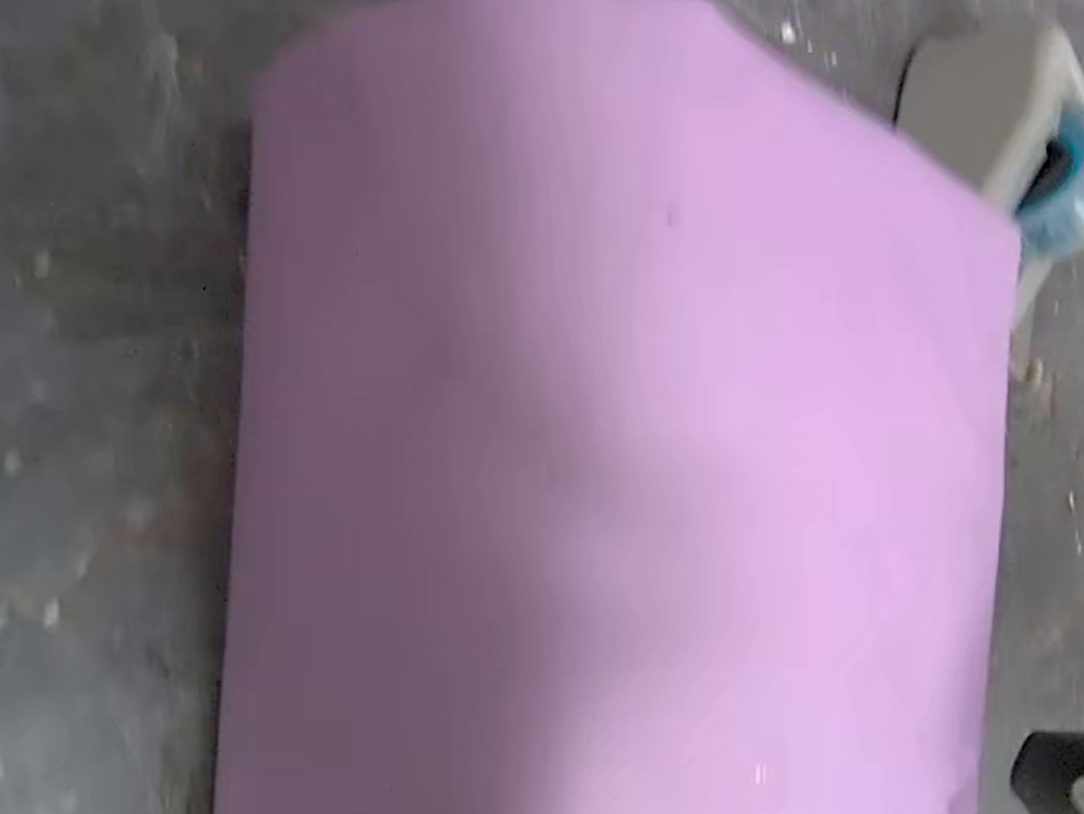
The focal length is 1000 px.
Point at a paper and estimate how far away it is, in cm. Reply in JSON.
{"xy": [604, 627], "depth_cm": 12.9}
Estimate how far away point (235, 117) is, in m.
0.17
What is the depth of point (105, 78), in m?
0.15
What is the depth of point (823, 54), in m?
0.31
